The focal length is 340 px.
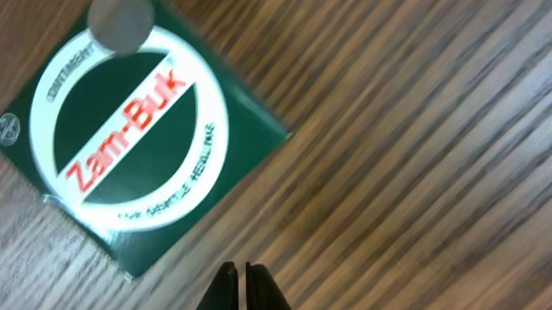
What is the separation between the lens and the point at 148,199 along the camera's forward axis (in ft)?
0.303

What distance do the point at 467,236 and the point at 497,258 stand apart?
0.041 feet

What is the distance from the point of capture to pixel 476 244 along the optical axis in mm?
116

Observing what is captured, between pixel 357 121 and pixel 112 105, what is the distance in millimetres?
73

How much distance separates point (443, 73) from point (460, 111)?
0.013 meters

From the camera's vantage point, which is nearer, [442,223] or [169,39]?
[169,39]

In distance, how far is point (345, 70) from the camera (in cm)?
10.8

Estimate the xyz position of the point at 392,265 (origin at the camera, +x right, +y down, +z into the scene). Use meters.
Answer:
(0.039, 0.037, 0.119)

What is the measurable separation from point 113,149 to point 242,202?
0.046 m

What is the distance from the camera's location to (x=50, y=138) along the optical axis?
0.296ft

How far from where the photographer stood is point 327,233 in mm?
118

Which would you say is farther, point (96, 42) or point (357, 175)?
point (357, 175)

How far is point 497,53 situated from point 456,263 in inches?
2.65

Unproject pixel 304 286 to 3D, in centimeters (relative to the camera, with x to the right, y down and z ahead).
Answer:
(1.0, 4.6, 12.2)

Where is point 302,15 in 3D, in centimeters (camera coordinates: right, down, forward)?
(0.8, -4.3, 10.6)

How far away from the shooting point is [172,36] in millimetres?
86

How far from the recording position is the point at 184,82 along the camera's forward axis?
3.43 inches

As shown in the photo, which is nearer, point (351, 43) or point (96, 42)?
point (96, 42)

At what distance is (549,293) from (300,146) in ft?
0.308

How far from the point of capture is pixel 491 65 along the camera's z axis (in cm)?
10.6

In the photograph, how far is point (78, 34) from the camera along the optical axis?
3.40 inches
